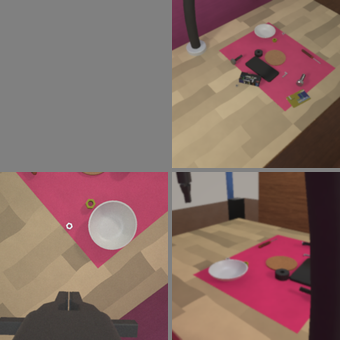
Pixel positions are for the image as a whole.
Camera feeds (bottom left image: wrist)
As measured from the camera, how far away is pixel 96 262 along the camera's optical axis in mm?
325

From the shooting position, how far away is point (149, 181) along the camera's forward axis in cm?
31.1

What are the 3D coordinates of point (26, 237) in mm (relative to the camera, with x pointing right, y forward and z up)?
(-137, 307, 45)

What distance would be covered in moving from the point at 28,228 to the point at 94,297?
23.2cm

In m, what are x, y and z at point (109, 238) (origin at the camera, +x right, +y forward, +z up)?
(0.060, 0.316, 0.041)

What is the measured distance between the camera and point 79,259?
0.322 meters

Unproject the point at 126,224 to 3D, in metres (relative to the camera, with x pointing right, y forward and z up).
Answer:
(0.096, 0.311, 0.071)

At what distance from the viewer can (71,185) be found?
300mm

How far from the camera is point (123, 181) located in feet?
1.008

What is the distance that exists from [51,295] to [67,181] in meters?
0.273

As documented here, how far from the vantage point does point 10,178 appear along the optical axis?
289 mm

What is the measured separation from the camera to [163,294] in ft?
1.828

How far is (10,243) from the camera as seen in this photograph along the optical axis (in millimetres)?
306

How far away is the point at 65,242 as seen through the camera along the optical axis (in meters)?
0.315

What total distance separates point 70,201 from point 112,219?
0.347 feet
